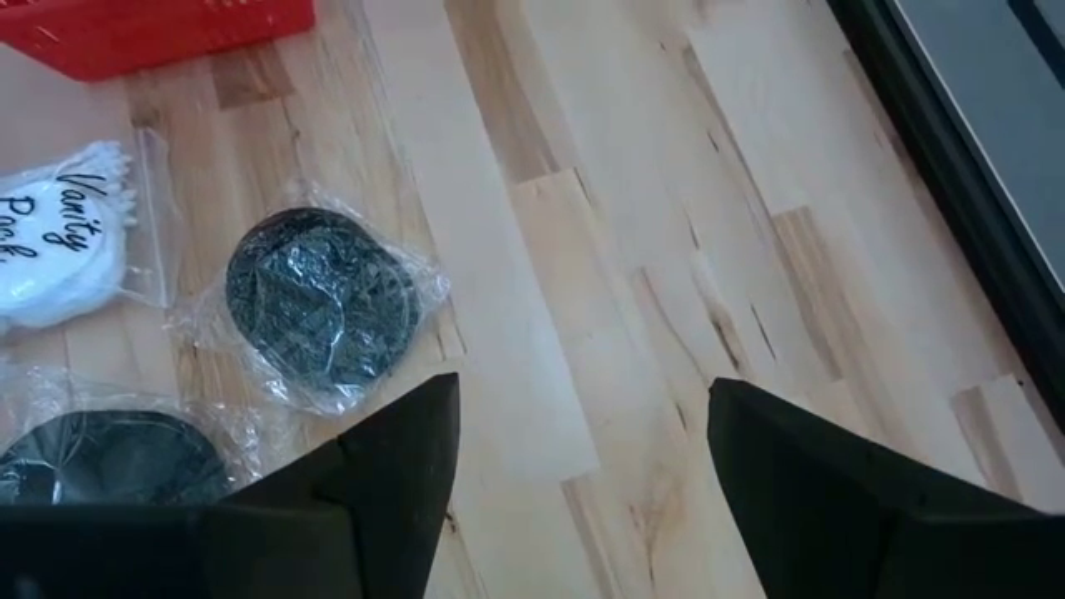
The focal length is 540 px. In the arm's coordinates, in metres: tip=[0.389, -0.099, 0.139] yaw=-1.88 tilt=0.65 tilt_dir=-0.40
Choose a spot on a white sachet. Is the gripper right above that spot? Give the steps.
White sachet: pixel (59, 233)
Where the gripper would land: (532, 433)
Gap right in the image ≈ -0.208 m
Gap up in the image ≈ 0.080 m
Image right, in the arm's axes = (cos(yaw), sin(yaw)) = (cos(-1.88), sin(-1.88)) = (-0.304, -0.953)
Image up, in the arm's axes = (-sin(yaw), cos(yaw)) = (0.953, -0.304)
Move = gap right × image right + gap up × image up = -0.208 × (-0.304, -0.953) + 0.080 × (0.953, -0.304) = (0.139, 0.174) m
Goal = tip + move = (0.389, -0.099) + (0.139, 0.174) = (0.528, 0.075) m
Length of the move = √(0.139² + 0.174²) = 0.223 m
Lined up (within 0.02 m)? 0.223 ≥ 0.02, so no
